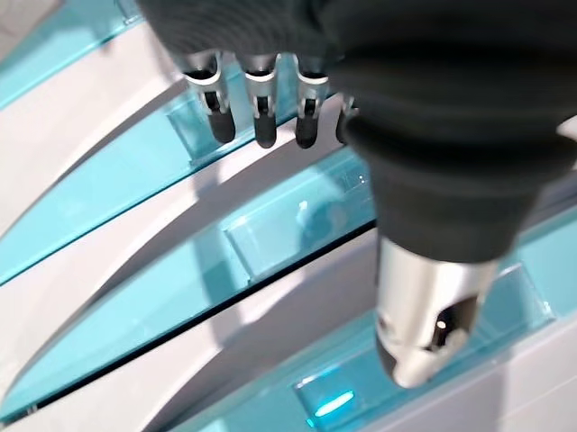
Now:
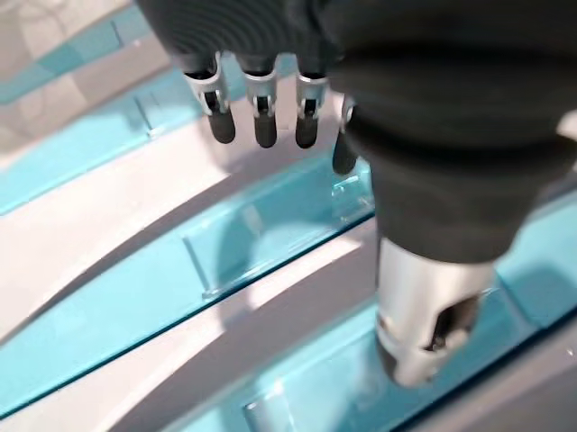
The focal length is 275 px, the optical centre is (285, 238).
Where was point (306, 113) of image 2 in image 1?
on the gripper
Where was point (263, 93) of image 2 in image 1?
on the gripper
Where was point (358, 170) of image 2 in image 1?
hidden
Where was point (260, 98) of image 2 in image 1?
on the gripper
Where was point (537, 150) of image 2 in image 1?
on the gripper
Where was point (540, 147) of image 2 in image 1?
on the gripper
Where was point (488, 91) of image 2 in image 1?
on the gripper
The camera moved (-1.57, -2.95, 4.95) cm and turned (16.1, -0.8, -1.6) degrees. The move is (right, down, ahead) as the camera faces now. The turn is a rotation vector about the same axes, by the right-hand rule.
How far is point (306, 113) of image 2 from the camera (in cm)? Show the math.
Match in image 1: it moves with the camera, so can't triangulate
Depth by eye ~ 13.9 cm
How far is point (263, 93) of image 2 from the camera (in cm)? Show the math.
Match in image 1: it moves with the camera, so can't triangulate
Depth by eye ~ 13.5 cm
